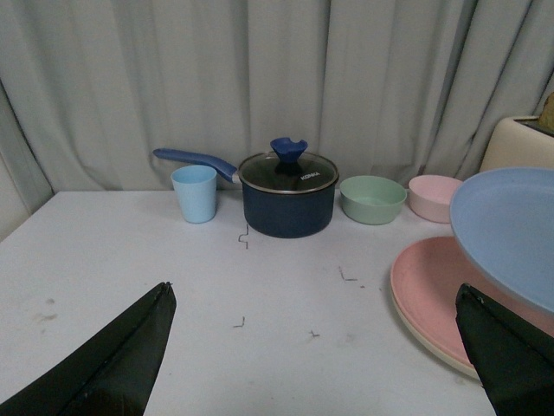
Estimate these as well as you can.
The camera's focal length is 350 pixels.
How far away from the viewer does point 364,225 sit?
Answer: 0.61 m.
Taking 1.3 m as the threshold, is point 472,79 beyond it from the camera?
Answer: No.
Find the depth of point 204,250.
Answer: 0.55 m.
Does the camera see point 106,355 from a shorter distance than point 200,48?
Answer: Yes.
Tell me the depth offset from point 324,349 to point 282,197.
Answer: 0.14 m.
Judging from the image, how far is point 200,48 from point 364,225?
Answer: 0.40 m.
